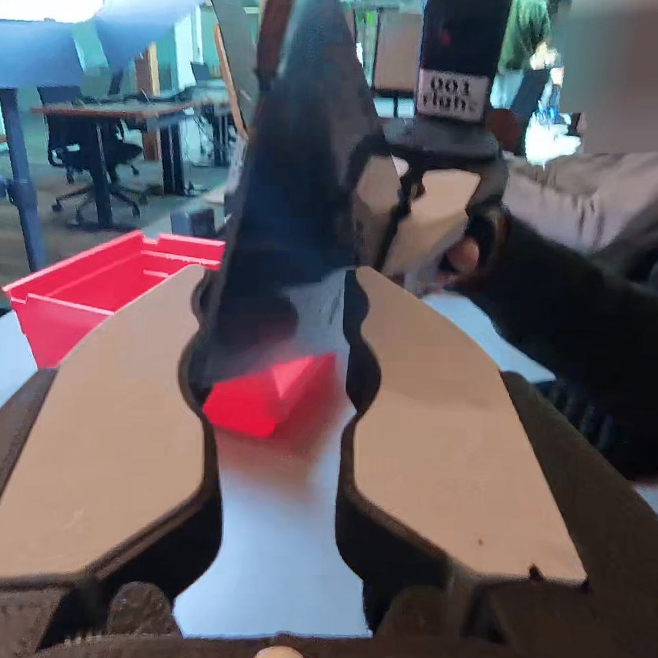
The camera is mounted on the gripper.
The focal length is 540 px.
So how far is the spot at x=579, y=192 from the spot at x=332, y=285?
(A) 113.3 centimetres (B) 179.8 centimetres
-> (A) 113.3 centimetres
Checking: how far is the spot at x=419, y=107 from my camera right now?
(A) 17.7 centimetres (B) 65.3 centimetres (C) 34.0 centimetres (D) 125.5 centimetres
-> (C) 34.0 centimetres
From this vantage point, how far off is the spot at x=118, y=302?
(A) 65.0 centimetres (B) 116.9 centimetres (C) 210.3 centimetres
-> (A) 65.0 centimetres
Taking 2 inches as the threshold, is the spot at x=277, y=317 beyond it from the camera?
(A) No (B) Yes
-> (B) Yes
